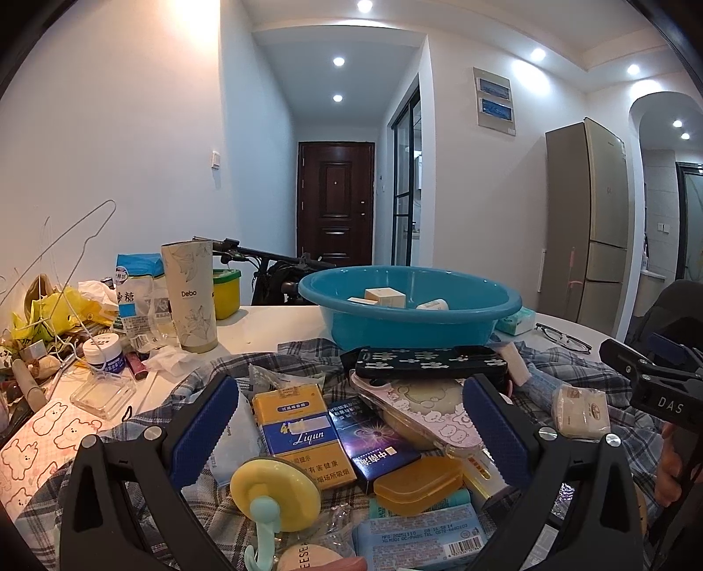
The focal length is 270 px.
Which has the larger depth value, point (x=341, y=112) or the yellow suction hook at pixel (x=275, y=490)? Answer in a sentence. Point (x=341, y=112) is more distant.
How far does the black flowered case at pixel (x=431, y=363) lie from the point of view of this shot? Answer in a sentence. I'd estimate 233mm.
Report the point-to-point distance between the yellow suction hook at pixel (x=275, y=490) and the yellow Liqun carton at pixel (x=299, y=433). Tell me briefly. Roughly 55mm in a straight line.
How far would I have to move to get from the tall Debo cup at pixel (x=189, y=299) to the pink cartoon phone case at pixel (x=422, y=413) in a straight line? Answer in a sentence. That's roughly 324mm.
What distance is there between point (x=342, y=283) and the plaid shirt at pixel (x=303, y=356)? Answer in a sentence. They're about 184mm apart.
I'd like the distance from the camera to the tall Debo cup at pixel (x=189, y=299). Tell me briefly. Depth: 328mm.
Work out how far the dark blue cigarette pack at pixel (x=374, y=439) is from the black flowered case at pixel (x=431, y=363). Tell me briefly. 87mm or so.
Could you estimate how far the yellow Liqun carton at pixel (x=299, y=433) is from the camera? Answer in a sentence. The yellow Liqun carton at pixel (x=299, y=433) sits about 172mm away.
